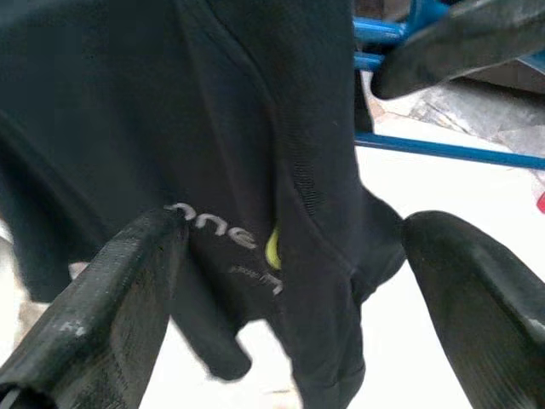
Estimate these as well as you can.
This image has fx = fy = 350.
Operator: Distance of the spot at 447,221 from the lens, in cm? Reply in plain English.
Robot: From the lens, the spot at 447,221 is about 8.7 cm away.
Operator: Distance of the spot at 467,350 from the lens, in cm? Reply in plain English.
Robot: From the lens, the spot at 467,350 is about 7.0 cm away.
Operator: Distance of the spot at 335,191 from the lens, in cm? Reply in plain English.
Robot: From the lens, the spot at 335,191 is about 10.1 cm away.
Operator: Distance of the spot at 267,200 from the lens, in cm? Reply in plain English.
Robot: From the lens, the spot at 267,200 is about 11.5 cm away.
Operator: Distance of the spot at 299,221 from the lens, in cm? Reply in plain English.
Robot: From the lens, the spot at 299,221 is about 10.8 cm away.
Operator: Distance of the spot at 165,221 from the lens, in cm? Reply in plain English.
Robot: From the lens, the spot at 165,221 is about 8.9 cm away.
